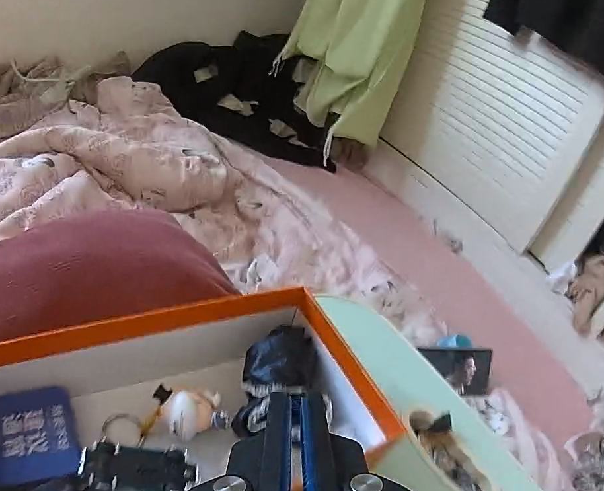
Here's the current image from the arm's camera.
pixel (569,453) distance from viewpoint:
0.516 meters
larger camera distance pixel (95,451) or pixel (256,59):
Pixel (256,59)
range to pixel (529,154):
0.795 meters
